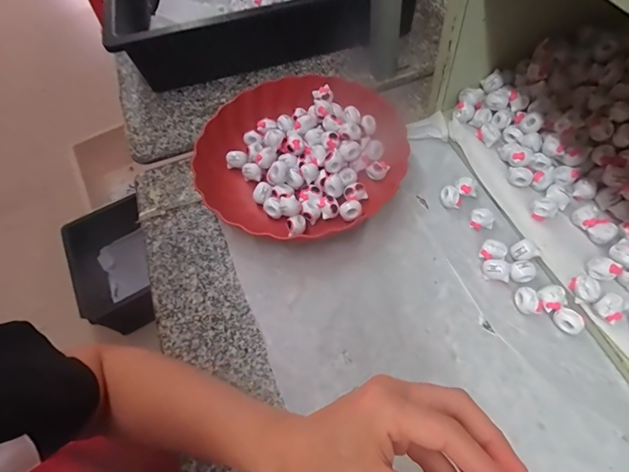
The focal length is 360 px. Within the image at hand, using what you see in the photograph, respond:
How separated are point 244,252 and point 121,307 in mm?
810

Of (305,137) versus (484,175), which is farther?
(305,137)

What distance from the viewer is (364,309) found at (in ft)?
1.19

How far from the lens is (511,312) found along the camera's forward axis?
0.35 m

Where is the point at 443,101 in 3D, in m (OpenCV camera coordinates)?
(0.168, -0.175, 0.455)

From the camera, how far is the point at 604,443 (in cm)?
28.1

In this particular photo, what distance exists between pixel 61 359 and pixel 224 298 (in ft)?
0.48

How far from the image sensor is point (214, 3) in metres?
0.62

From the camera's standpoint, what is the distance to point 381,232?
401 mm

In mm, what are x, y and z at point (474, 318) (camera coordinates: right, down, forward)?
(161, 83, 346)

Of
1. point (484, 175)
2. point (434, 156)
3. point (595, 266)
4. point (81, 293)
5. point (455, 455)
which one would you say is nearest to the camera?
point (455, 455)

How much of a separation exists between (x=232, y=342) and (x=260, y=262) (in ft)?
0.30

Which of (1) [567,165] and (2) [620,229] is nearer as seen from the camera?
(2) [620,229]

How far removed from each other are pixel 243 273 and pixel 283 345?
0.313ft

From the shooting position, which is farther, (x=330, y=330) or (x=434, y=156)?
(x=434, y=156)

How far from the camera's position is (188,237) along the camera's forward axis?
1.438ft

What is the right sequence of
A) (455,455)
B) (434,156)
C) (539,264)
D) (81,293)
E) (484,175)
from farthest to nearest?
(81,293) → (434,156) → (484,175) → (539,264) → (455,455)

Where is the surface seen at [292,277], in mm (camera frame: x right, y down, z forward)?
(-23, 46, 397)

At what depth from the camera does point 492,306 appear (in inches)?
13.82

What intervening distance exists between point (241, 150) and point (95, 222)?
104.8 cm

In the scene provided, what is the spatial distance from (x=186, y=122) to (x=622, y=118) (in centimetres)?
53.8

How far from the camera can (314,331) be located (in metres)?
0.36

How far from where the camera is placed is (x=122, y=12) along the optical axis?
612mm
